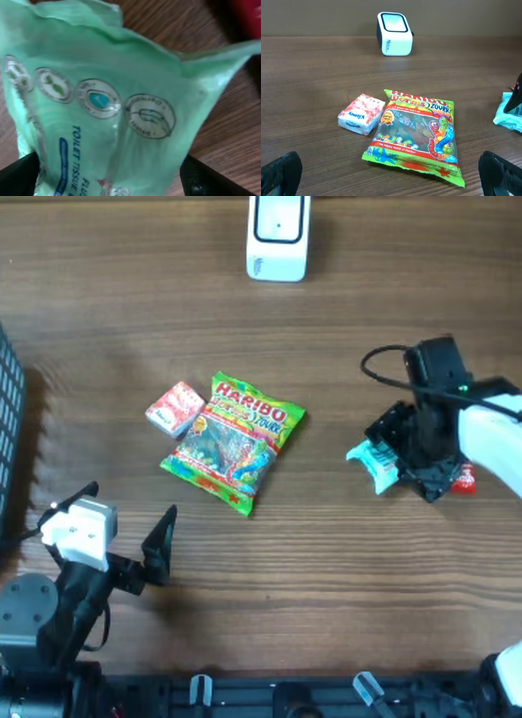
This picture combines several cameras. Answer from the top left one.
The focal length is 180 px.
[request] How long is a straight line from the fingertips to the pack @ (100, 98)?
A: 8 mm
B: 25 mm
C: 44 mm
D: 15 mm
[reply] C
